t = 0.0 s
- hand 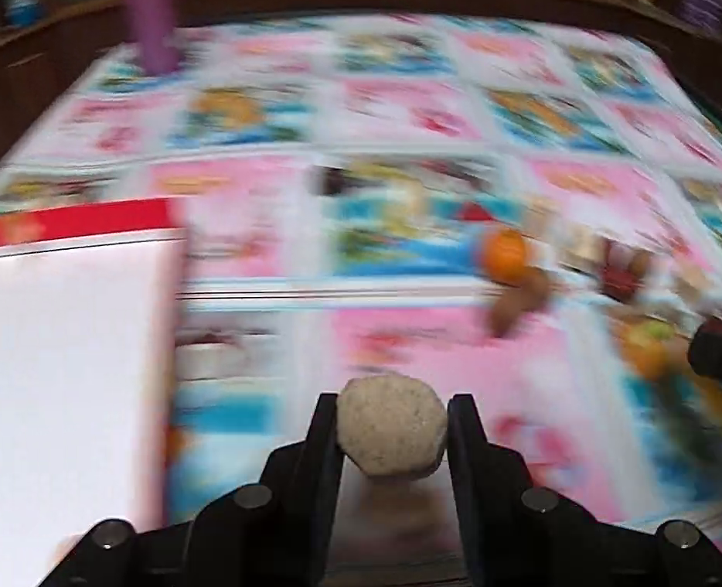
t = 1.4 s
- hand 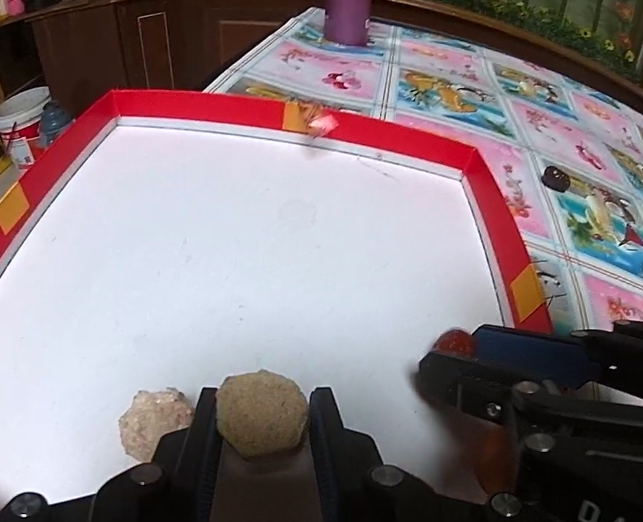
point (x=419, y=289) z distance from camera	19 cm.
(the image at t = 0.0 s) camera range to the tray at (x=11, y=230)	24 cm.
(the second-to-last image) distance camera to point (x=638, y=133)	40 cm.
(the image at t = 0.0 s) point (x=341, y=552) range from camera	16 cm.
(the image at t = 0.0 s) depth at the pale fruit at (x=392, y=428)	11 cm.
